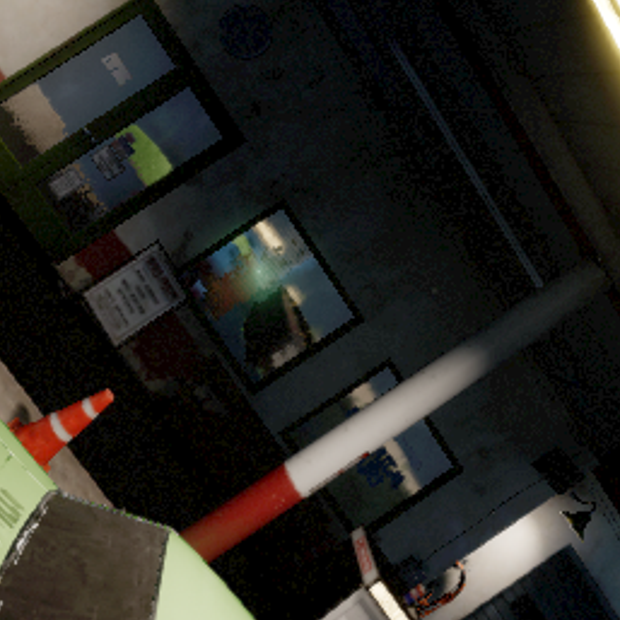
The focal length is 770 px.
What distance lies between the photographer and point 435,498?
9.92 meters

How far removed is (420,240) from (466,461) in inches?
112

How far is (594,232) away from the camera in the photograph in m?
5.08

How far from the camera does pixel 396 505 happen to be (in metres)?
9.94

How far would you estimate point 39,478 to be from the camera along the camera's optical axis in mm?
3598

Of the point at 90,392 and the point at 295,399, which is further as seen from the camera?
the point at 295,399

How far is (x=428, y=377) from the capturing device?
5299 millimetres

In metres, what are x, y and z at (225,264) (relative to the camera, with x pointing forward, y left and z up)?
(8.88, 0.95, 0.58)

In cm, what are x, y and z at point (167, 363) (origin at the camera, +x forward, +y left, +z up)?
(907, 161, -54)

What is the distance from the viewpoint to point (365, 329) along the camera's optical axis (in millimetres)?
9224

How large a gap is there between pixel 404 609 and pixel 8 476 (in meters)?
3.06

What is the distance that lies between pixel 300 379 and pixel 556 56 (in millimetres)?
5766

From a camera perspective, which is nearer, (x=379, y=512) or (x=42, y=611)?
(x=42, y=611)

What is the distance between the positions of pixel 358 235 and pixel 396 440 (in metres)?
2.59

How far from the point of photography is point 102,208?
8.60 meters

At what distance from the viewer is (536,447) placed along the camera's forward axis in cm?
989

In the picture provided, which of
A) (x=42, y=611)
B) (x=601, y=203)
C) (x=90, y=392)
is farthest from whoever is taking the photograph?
(x=90, y=392)

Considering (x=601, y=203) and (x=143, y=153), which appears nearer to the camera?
(x=601, y=203)

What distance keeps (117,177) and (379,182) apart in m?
2.97

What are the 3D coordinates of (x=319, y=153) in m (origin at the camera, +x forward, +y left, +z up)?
(8.59, -0.12, 1.82)

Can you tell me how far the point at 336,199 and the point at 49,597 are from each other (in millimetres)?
6413

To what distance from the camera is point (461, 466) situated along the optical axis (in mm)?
9816

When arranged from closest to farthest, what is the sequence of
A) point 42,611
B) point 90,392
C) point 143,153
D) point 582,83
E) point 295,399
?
point 42,611 < point 582,83 < point 90,392 < point 143,153 < point 295,399
